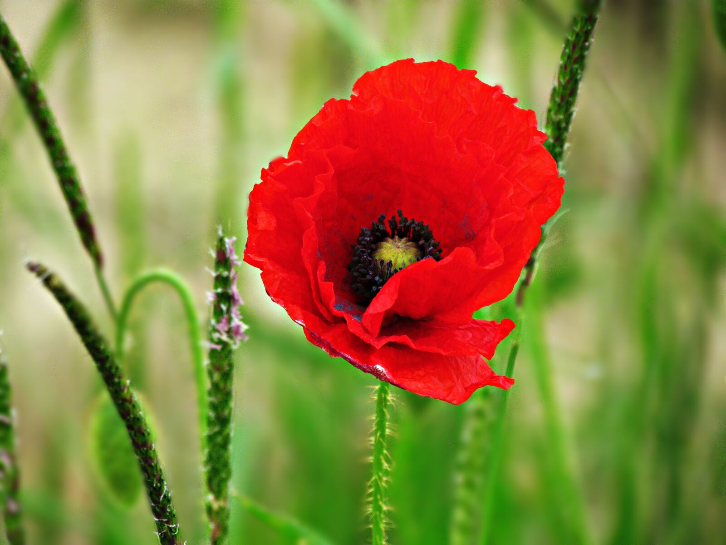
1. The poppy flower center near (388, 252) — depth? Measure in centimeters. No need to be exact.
26
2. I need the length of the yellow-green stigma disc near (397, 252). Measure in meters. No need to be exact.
0.01
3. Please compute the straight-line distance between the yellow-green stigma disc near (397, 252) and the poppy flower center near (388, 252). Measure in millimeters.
4
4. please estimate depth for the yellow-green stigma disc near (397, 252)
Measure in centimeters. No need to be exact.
27
